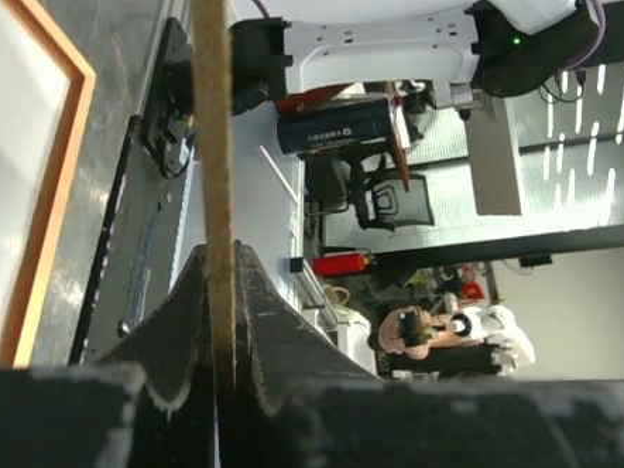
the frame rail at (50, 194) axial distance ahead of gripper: 8.2 inches
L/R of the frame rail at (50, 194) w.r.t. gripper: left
